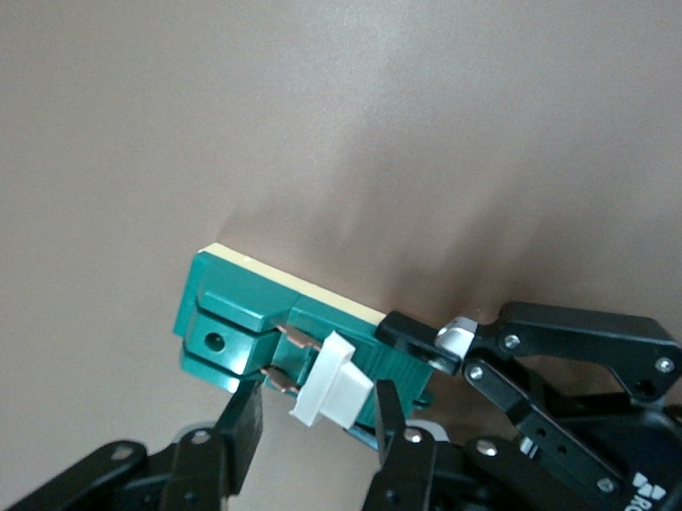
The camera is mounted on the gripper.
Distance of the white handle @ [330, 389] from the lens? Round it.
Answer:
7 in.
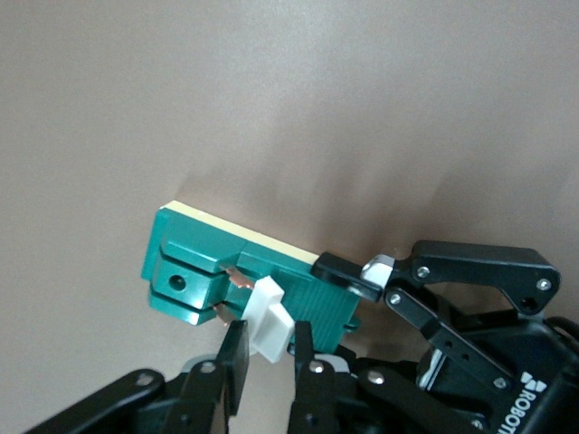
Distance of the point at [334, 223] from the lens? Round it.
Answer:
8 in.
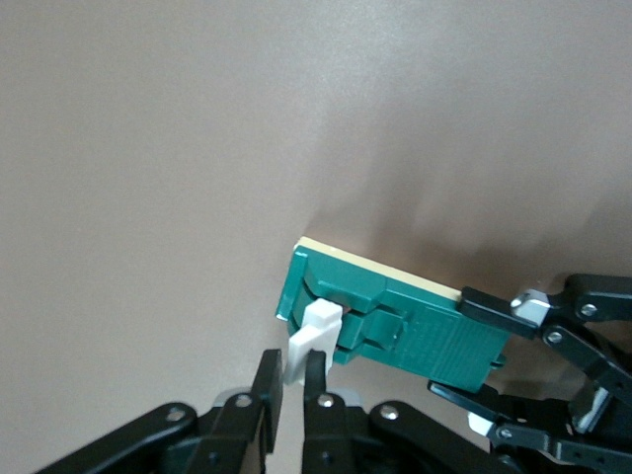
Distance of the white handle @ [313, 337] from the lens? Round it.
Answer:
6 in.
